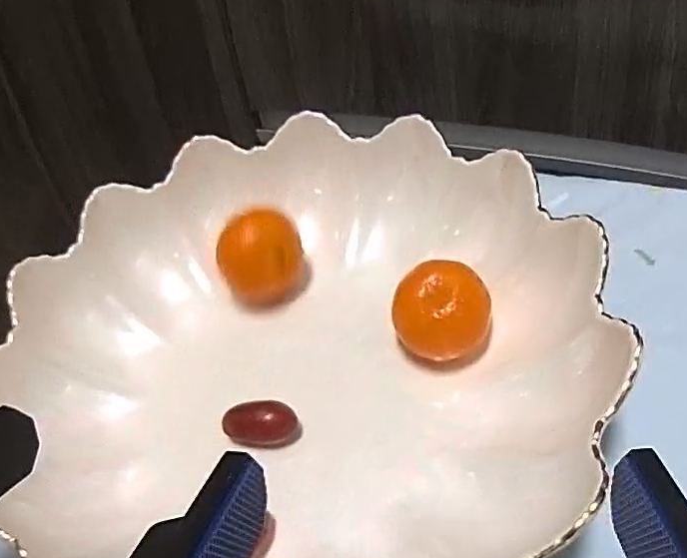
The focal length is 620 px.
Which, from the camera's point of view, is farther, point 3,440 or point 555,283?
point 555,283

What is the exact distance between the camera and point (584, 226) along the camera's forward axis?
0.244 metres

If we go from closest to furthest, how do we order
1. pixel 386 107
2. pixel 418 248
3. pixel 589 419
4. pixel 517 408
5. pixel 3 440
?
pixel 3 440
pixel 589 419
pixel 517 408
pixel 418 248
pixel 386 107

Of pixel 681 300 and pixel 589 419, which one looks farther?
pixel 681 300

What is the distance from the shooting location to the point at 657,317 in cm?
28.1

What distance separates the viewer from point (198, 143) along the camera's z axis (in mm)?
334

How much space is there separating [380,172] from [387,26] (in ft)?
0.718

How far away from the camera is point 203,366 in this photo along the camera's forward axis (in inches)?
11.99

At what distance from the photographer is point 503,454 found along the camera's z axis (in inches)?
9.23

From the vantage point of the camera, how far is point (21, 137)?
75.5 cm

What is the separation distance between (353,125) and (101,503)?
41.0 centimetres

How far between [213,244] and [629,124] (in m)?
0.344

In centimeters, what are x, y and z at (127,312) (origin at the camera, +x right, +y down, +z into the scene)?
(-11.6, 1.7, 31.4)

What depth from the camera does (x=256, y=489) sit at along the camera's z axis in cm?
11.4

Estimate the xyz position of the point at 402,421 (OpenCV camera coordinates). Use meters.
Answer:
(0.025, 0.062, 0.263)

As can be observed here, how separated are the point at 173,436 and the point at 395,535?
0.379ft

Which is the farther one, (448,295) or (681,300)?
(681,300)

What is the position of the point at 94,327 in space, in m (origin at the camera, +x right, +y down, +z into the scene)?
(-0.130, 0.024, 0.302)

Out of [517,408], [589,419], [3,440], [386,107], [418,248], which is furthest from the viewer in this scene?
[386,107]

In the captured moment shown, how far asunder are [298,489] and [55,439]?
117 millimetres

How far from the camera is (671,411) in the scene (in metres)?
0.244

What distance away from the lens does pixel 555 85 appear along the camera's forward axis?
0.461 metres

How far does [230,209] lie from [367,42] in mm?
244
